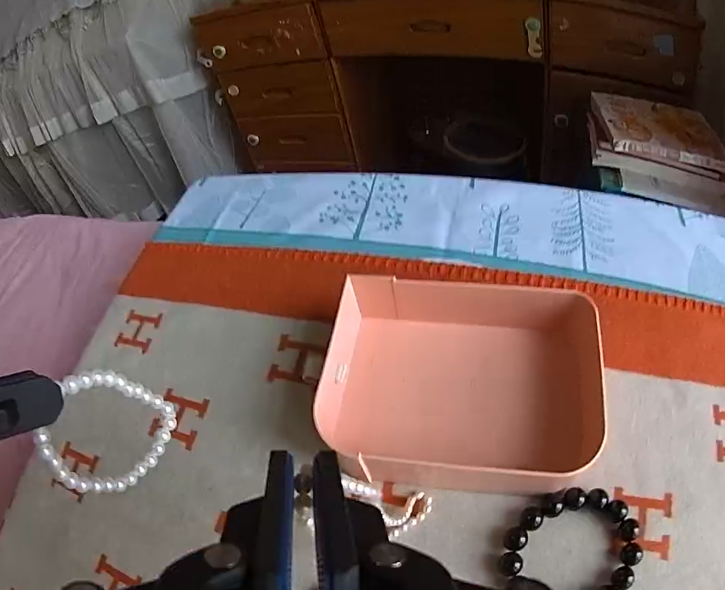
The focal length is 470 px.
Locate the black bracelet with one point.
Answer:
(627, 529)

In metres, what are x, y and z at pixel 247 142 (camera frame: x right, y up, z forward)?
(-0.325, 0.456, 1.283)

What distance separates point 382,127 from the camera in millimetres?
1290

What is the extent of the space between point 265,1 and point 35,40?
0.849m

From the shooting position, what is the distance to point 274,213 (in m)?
0.475

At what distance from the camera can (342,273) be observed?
1.311 ft

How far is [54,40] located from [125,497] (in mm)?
1422

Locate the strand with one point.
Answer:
[404,515]

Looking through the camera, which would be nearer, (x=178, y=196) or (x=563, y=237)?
(x=563, y=237)

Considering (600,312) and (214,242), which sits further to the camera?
(214,242)

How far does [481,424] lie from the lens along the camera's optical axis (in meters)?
0.291

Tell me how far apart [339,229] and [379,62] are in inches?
36.99

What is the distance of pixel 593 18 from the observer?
2.348 feet

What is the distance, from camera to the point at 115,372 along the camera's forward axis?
0.374m

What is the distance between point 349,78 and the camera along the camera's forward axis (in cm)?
108.5

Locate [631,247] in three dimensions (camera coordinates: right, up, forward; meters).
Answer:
(0.246, 0.049, 0.369)

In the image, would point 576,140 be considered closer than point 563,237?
No

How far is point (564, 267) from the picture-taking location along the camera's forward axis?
1.204 feet

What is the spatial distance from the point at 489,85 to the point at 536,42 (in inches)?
16.87
